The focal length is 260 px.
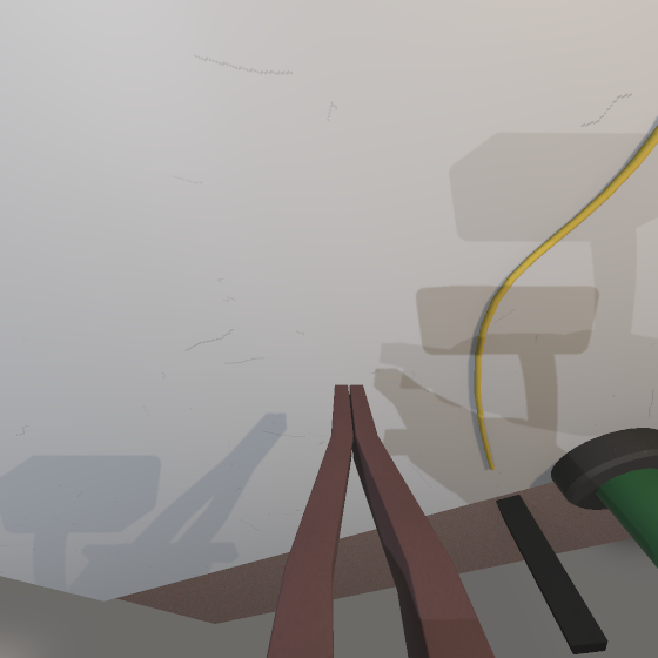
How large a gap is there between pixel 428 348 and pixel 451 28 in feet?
0.421

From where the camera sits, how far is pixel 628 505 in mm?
191

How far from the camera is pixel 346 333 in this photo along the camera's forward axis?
0.474 feet

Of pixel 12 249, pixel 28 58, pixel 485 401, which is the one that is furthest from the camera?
pixel 485 401

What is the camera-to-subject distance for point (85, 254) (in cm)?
11.7

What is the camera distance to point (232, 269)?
123 millimetres

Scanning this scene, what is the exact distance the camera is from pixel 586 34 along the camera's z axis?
8.5cm

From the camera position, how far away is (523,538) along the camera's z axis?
1.982 m

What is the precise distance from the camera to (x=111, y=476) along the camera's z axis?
0.211 m

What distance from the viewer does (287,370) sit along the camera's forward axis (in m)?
0.158

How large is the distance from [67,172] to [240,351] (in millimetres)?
101

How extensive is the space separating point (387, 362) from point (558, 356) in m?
0.105

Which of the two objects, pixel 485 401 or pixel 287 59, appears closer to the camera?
pixel 287 59

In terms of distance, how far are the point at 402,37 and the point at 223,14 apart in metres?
0.056

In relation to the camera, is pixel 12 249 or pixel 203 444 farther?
pixel 203 444

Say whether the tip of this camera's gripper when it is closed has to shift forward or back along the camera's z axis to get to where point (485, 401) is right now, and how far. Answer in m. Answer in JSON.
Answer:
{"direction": "forward", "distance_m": 0.065}

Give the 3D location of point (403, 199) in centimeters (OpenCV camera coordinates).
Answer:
(3.1, -5.4, 10.9)

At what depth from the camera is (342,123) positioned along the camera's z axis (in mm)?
95

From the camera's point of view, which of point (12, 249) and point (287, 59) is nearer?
point (287, 59)

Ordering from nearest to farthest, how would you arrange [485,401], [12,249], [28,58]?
[28,58] < [12,249] < [485,401]

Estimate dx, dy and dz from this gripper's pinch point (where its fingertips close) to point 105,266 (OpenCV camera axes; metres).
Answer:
(-0.111, -0.058, 0.006)

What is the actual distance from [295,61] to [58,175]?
9.8 cm

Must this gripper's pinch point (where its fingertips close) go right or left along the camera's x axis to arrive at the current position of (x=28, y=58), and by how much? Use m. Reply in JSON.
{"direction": "left", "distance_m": 0.104}

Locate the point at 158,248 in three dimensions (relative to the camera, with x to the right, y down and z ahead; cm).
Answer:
(-7.6, -3.6, 11.6)

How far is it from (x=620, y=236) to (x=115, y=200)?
0.221 meters

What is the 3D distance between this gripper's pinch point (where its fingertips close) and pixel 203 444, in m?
0.140

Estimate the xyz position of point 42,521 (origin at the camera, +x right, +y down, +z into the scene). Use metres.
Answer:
(-0.270, 0.181, 0.247)
